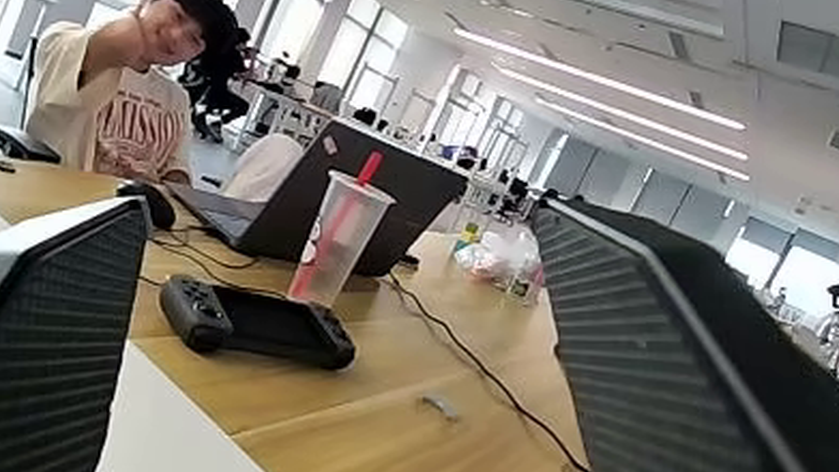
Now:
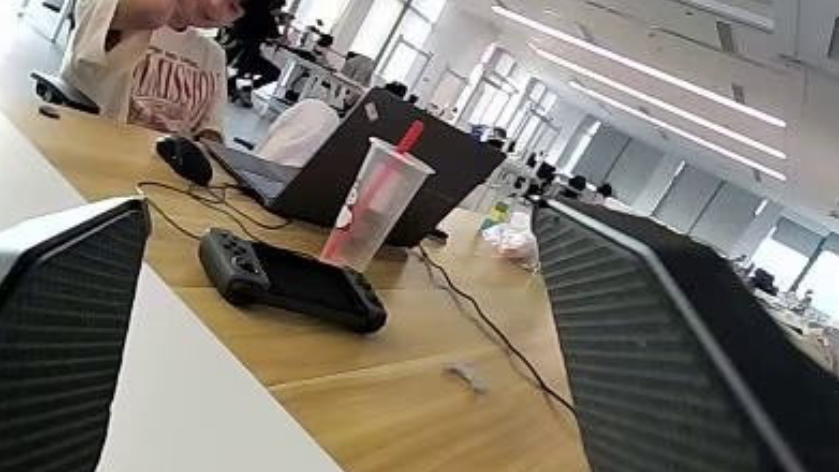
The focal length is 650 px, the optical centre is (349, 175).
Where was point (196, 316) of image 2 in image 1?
[158, 368]
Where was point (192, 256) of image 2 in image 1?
[153, 304]
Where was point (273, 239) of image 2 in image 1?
[238, 279]
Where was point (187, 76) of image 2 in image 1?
[152, 117]
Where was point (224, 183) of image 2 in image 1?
[188, 225]
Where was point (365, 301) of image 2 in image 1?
[333, 336]
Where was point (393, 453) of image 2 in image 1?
out of view
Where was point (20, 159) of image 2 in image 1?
out of view
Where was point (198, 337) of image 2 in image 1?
[160, 390]
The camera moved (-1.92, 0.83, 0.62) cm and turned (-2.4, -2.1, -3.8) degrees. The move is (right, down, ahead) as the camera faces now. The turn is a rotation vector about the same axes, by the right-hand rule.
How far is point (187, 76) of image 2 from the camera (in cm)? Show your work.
Match in image 1: (152, 117)
Lens distortion: small
Corrected for the turn = (152, 117) rotated by (2.4, 2.1, 3.8) degrees = (182, 78)
Parallax in x = 182 − 187 = -5 px, too small to triangulate
Depth by eye ≈ 148.4 cm
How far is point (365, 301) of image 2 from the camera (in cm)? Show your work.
Match in image 1: (333, 336)
Lens distortion: small
Corrected for the turn = (333, 336) rotated by (2.4, 2.1, 3.8) degrees = (347, 307)
Parallax in x = 347 − 365 = -18 px
Pixels from centre = 347 − 349 = -2 px
Depth = (focal length × move right − pixels from centre × move ahead) / parallax = (650 × (-1.92) − (-2) × 0.62) / (-18) = (-1248 − (-1.24)) / (-18) = -1246.76 / (-18) = 69.3 cm
